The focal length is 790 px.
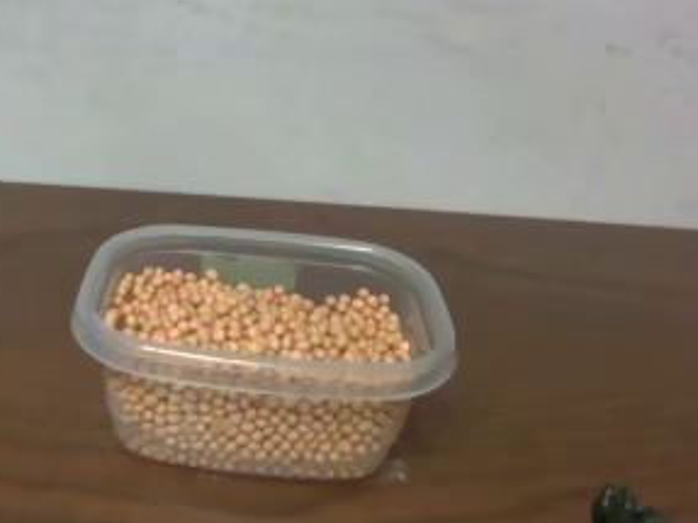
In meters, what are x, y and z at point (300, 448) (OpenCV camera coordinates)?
(-0.021, 0.080, 0.335)

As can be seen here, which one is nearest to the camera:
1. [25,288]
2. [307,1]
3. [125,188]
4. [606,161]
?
[25,288]

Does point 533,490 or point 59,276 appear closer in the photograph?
point 533,490

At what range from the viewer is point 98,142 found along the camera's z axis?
578 mm

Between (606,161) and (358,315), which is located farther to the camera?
(606,161)

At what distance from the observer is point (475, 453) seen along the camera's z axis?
1.282ft

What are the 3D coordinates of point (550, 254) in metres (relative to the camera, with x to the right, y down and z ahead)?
(0.139, -0.004, 0.608)

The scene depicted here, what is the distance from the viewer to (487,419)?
41.7 centimetres

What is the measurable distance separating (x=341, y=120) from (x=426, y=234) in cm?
10.4

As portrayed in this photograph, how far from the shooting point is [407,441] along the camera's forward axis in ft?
1.275

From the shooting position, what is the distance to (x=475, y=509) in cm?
35.6

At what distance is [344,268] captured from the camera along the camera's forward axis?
0.401m

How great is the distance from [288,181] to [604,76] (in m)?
0.231

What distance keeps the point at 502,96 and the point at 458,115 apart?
0.032 meters

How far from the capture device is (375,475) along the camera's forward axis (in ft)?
1.189

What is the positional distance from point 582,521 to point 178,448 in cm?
17.6

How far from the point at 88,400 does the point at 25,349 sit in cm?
5.7

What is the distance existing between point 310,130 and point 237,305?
25.8cm

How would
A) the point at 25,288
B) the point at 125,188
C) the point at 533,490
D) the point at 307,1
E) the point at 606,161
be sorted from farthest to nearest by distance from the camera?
the point at 606,161
the point at 125,188
the point at 307,1
the point at 25,288
the point at 533,490

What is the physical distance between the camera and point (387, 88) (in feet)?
1.952

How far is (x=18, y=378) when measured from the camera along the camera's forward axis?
376mm

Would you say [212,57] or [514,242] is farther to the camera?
[514,242]

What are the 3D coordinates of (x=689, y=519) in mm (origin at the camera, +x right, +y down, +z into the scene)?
(145, 114, 377)
